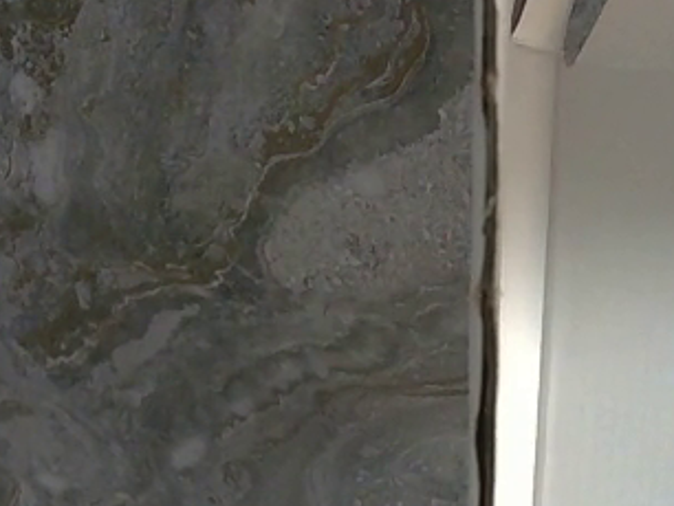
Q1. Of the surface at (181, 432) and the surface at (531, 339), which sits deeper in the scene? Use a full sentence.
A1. Of the two, the surface at (181, 432) and the surface at (531, 339), the farther is the surface at (181, 432).

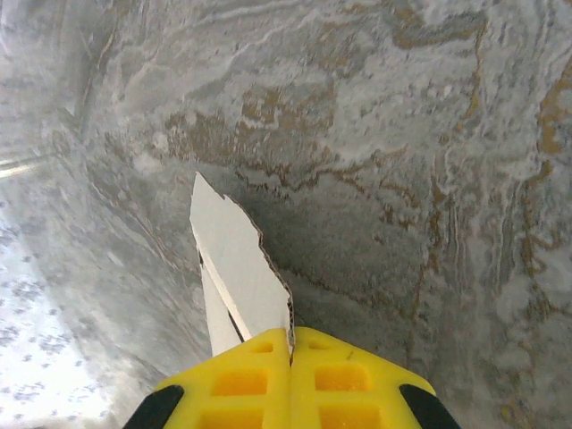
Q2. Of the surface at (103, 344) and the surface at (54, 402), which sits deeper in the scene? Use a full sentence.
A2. Of the two, the surface at (103, 344) and the surface at (54, 402), the farther is the surface at (54, 402).

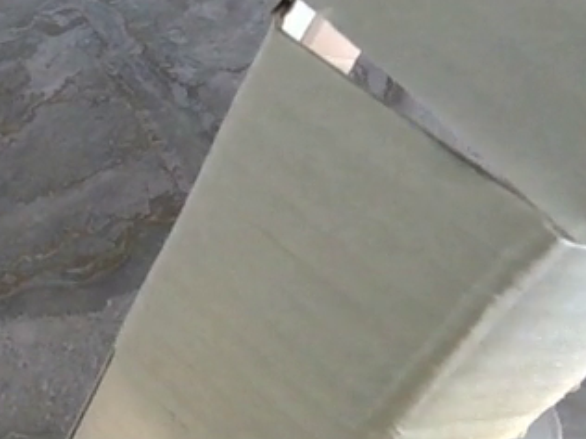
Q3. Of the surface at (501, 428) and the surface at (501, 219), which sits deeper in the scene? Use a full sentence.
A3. Of the two, the surface at (501, 428) and the surface at (501, 219), the farther is the surface at (501, 428).

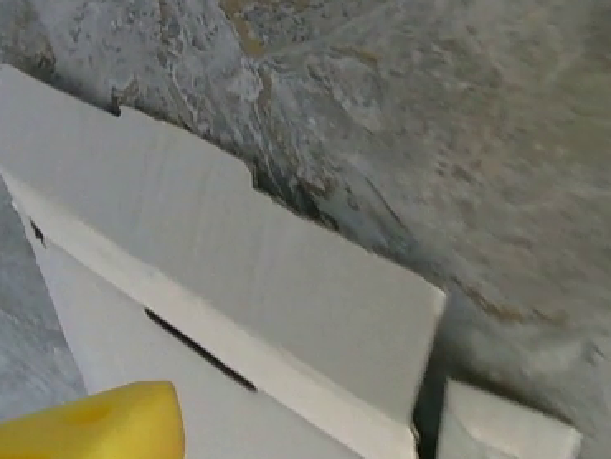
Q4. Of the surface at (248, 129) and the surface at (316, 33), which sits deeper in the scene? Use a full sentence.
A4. Of the two, the surface at (248, 129) and the surface at (316, 33), the farther is the surface at (248, 129).

